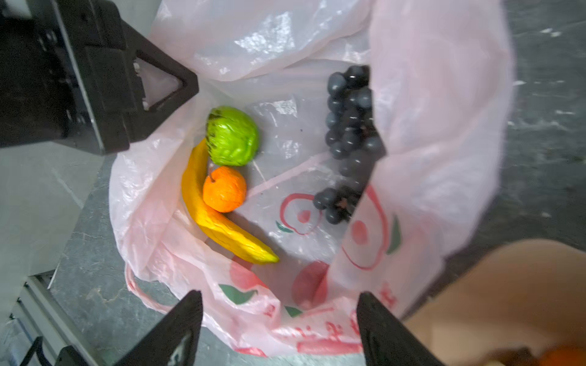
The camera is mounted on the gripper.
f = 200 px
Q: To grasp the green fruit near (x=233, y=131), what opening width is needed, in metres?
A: Approximately 0.059 m.
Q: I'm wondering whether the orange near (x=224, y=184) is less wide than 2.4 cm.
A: nope
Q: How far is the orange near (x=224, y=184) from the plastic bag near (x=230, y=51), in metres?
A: 0.123 m or so.
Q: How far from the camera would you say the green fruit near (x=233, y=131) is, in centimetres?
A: 23.0 cm, roughly.
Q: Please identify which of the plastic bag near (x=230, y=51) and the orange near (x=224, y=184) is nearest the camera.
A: The plastic bag is closest.
